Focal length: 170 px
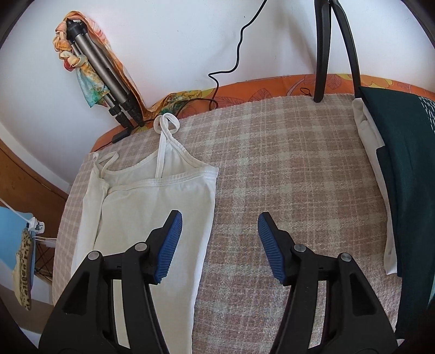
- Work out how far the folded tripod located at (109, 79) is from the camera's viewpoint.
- About 9.4 inches.
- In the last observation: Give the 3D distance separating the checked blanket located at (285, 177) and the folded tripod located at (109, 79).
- About 13.6 inches.
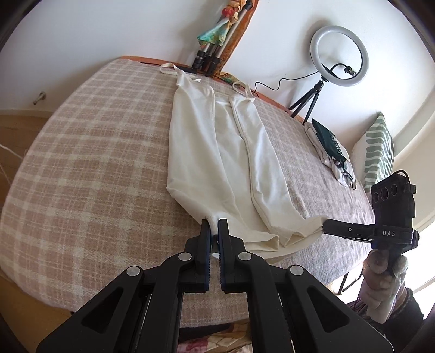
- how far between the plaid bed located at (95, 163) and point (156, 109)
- About 6.0 inches.
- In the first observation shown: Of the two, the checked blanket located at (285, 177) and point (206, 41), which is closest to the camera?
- The checked blanket located at (285, 177).
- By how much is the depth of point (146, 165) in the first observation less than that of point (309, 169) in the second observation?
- 5.1 inches.
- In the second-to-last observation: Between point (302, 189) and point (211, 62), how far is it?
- About 10.3 inches.
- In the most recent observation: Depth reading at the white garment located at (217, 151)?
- About 9.8 inches.
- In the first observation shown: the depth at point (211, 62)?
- About 10.3 inches.
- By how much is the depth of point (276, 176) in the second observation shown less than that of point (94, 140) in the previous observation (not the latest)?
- 9.3 inches.
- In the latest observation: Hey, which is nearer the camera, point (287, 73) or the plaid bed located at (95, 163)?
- The plaid bed located at (95, 163).
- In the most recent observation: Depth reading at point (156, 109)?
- About 10.7 inches.
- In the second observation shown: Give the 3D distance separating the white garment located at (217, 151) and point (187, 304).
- About 8.1 inches.
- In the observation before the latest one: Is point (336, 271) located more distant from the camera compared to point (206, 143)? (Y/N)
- N.
